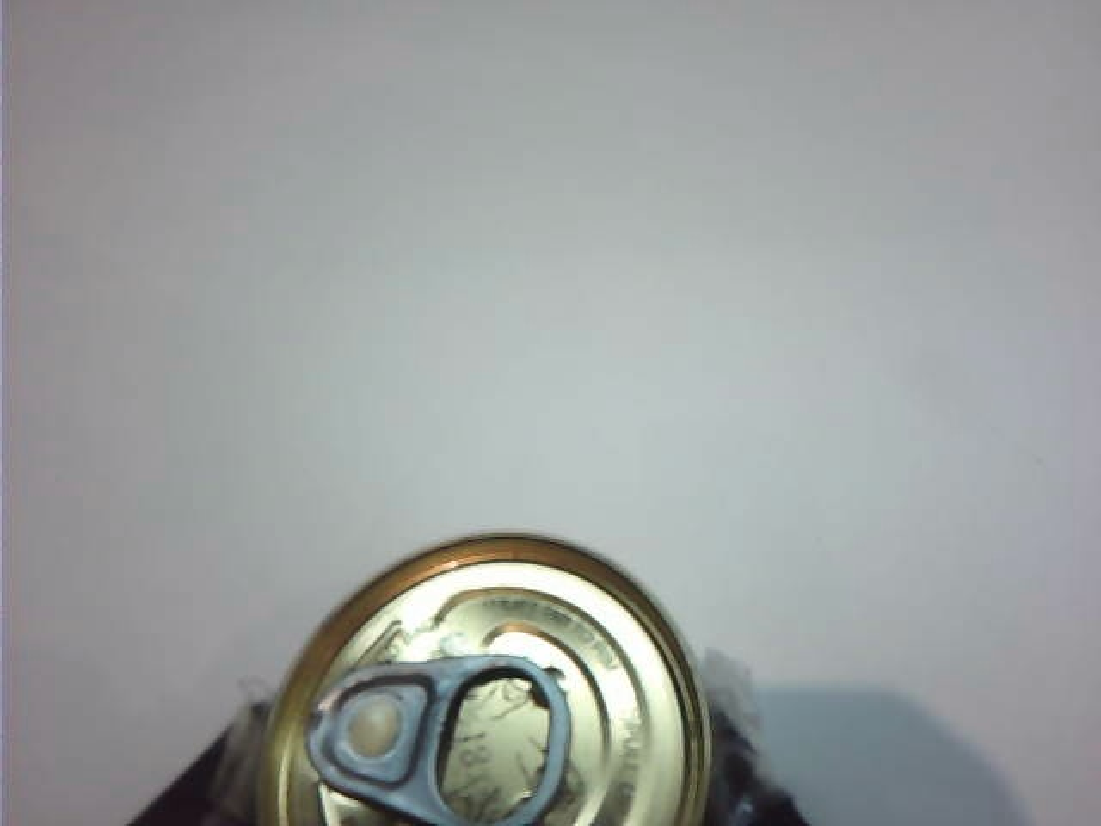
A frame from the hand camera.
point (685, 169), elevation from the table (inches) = 0.0
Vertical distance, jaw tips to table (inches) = 1.6
